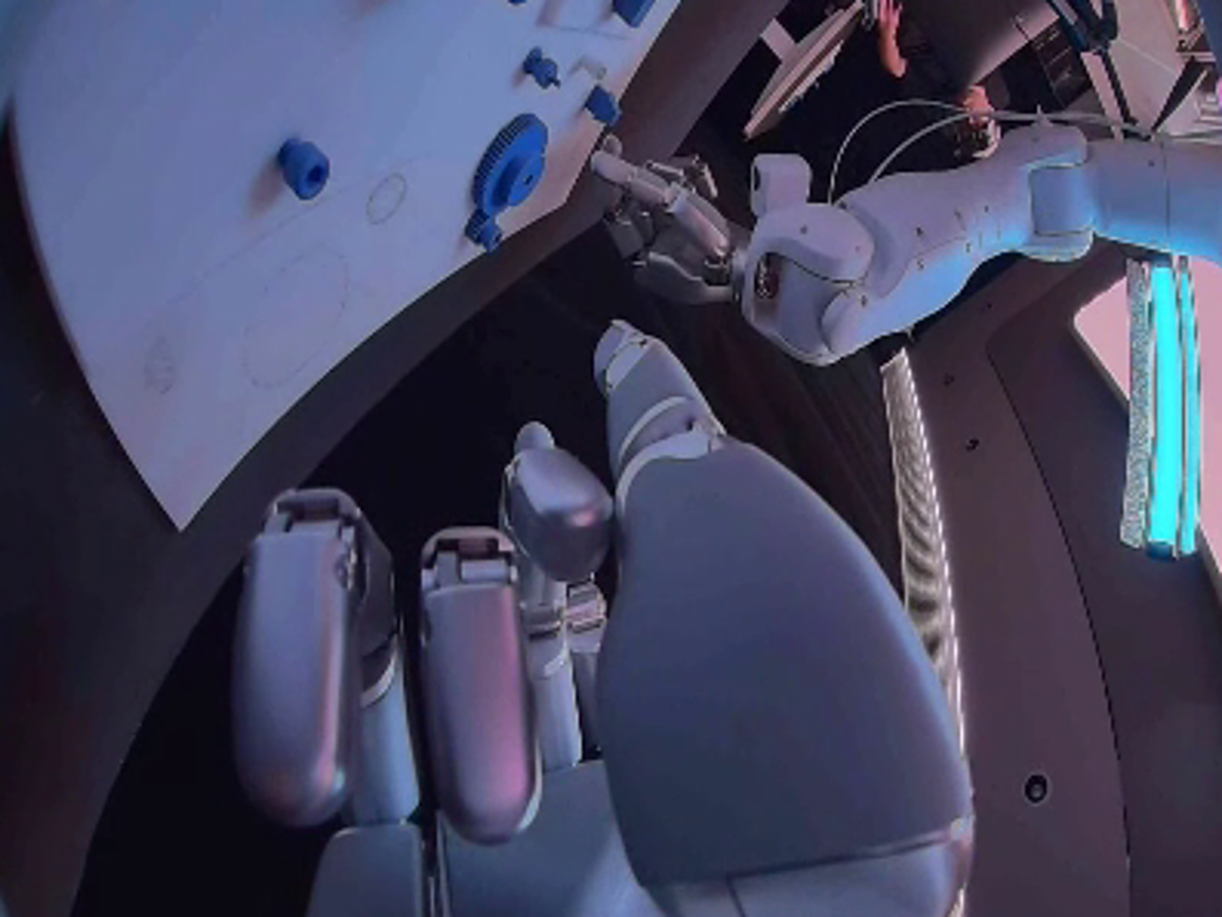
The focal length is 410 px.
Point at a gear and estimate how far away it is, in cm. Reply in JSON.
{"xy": [509, 164], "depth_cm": 21.2}
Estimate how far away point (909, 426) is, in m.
2.07
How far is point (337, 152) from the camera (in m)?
0.11
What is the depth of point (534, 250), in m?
0.42
